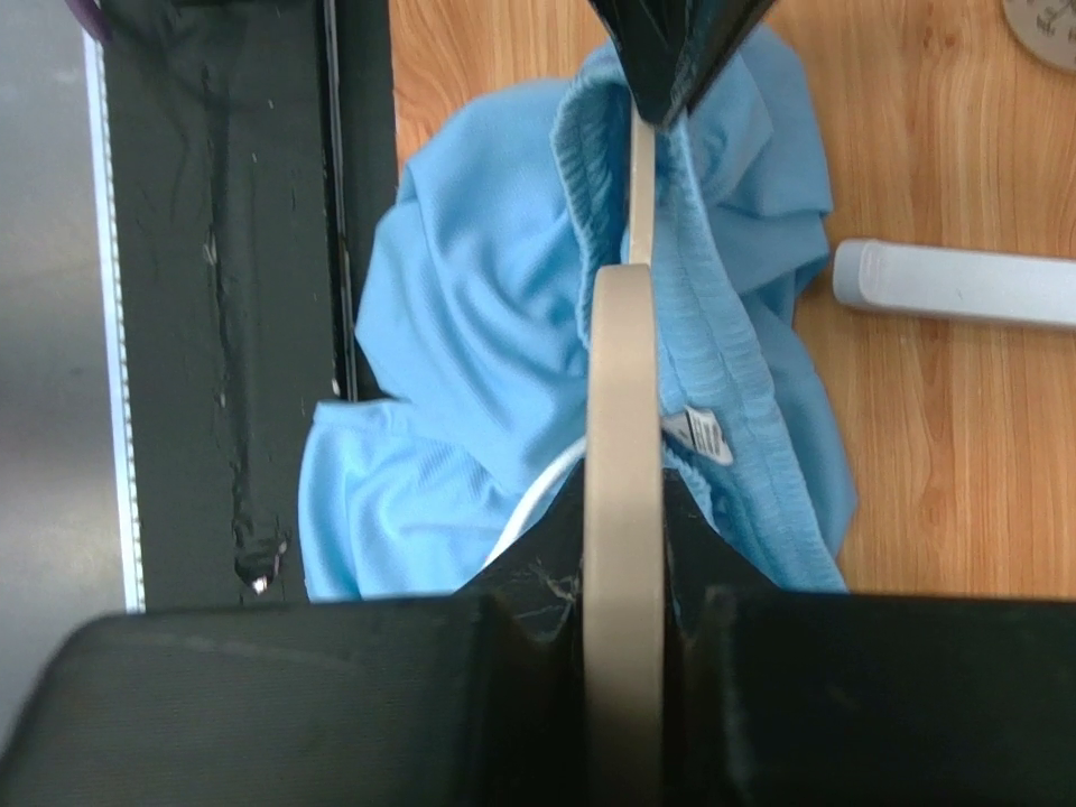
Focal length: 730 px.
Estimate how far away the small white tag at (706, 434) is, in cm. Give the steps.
Actual size ≈ 2.8 cm
Opposite edges: (676, 414), (730, 450)
Apparent size = √((730 − 676)² + (450 − 414)²) = 65 px
Distance from the camera = focal length × actual size ÷ apparent size = 730 × 2.8 ÷ 65 = 31.4 cm
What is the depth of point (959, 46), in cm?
34.6
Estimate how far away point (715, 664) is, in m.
0.043
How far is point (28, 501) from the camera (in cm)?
39.4
